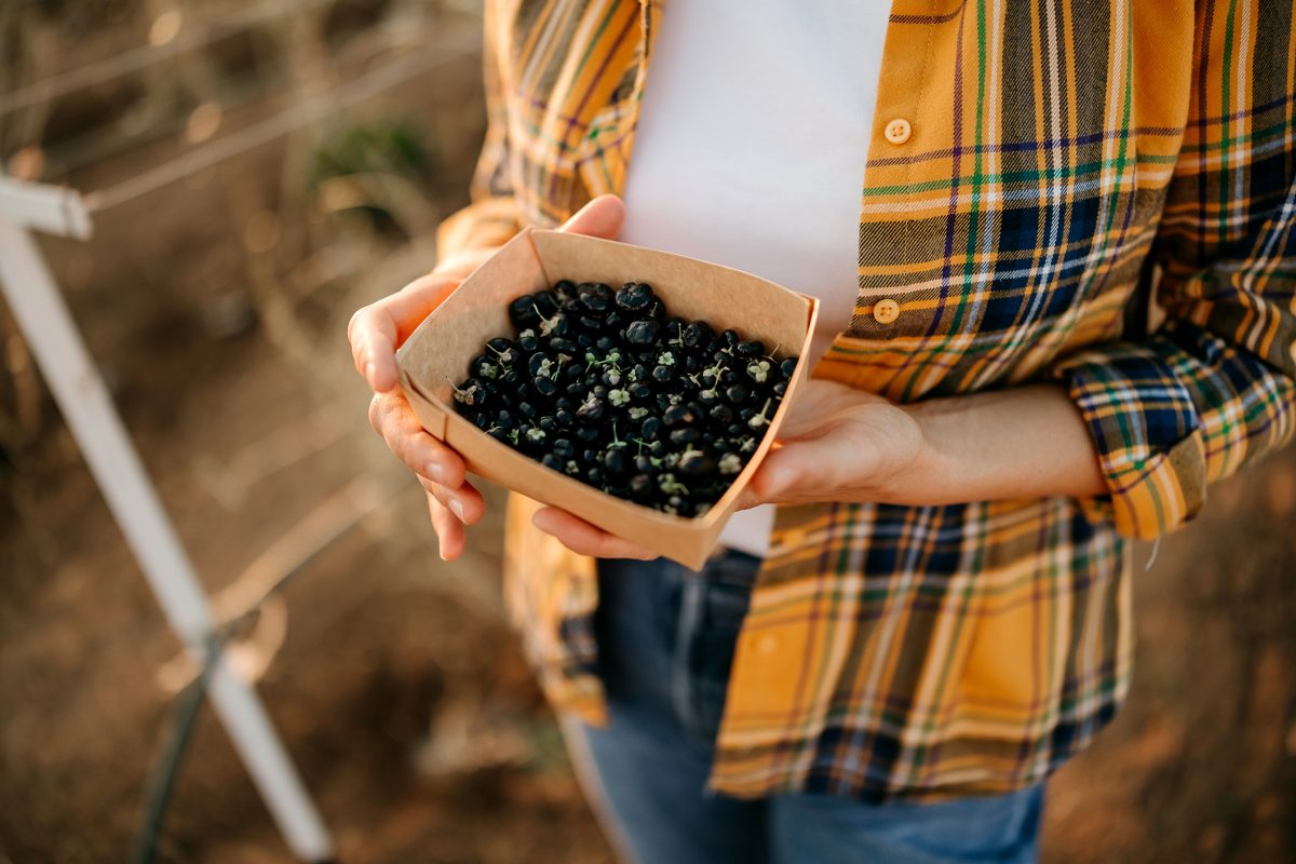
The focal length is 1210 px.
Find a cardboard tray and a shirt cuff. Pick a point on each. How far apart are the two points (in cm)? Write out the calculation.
Cardboard tray: at (610, 268), depth ≈ 55.4 cm
Shirt cuff: at (1139, 434), depth ≈ 54.3 cm
Offset across the image ≈ 24.9 cm
Depth offset = 55.4 - 54.3 = 1.1 cm
Distance = sqrt(offset across the image^2 + depth offset^2) = sqrt(24.9^2 + 1.1^2) = 24.9 cm
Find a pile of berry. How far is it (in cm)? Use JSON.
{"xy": [626, 394], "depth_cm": 52.6}
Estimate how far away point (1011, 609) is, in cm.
59.4
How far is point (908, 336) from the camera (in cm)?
52.5
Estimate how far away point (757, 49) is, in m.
0.528
